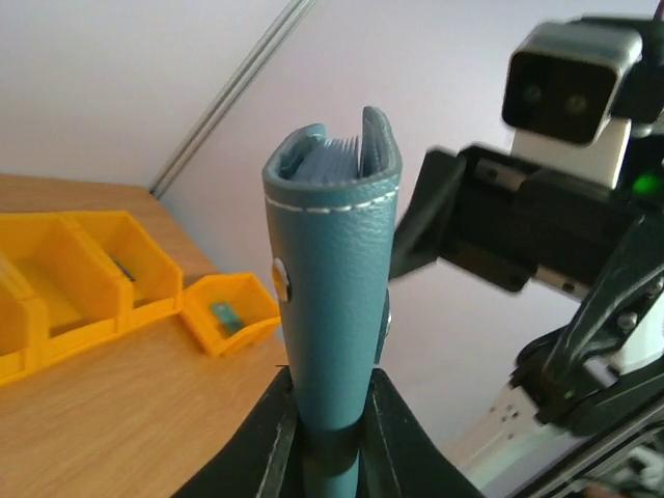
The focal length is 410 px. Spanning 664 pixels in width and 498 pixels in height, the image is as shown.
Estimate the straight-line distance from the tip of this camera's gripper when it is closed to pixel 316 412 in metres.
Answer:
0.021

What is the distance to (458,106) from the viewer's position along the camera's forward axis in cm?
76.4

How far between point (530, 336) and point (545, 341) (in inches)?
13.69

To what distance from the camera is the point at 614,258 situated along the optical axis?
157 mm

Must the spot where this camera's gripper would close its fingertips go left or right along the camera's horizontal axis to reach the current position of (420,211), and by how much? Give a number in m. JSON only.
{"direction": "right", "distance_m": 0.042}

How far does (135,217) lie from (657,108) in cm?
82.6

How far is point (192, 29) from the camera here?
0.692 m

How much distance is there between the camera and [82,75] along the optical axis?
0.607 metres

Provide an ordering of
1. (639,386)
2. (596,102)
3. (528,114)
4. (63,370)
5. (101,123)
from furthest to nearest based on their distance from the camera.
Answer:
(101,123) → (63,370) → (639,386) → (528,114) → (596,102)

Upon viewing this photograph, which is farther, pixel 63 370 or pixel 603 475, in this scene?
pixel 603 475

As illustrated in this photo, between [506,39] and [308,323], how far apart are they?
837 mm

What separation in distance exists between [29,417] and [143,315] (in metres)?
0.181

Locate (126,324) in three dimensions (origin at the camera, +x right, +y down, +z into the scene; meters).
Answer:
(-0.263, 0.102, 0.525)

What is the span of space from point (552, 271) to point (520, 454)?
330 mm

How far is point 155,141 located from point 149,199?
13.3cm

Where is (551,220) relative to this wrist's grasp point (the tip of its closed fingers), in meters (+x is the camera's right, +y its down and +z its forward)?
(0.107, -0.046, 0.100)

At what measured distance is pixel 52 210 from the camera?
25.62 inches

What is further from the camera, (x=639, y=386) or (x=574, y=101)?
(x=639, y=386)

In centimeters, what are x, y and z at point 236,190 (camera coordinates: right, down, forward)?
(-20.6, -12.3, 90.2)

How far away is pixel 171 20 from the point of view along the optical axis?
2.123ft

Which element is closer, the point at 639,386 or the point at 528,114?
the point at 528,114

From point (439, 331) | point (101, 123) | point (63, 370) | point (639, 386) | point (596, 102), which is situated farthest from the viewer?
point (439, 331)

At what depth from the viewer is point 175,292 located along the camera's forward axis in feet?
2.064

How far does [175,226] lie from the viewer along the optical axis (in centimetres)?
89.4

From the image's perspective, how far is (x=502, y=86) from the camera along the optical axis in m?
0.739

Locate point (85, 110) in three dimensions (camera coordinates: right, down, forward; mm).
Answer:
(-396, -221, 656)

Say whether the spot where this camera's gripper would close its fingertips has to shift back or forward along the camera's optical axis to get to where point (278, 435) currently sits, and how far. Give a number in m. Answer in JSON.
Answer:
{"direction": "back", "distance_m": 0.034}
